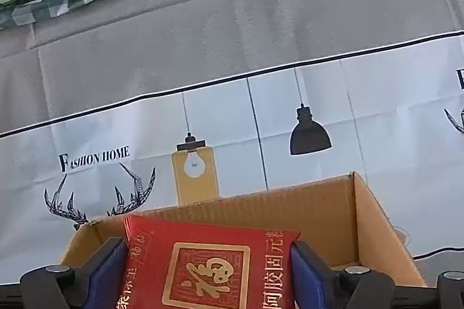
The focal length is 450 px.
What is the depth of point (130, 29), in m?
0.650
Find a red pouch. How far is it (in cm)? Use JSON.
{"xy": [217, 286], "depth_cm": 12.3}
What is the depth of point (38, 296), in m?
0.083
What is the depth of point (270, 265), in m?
0.126
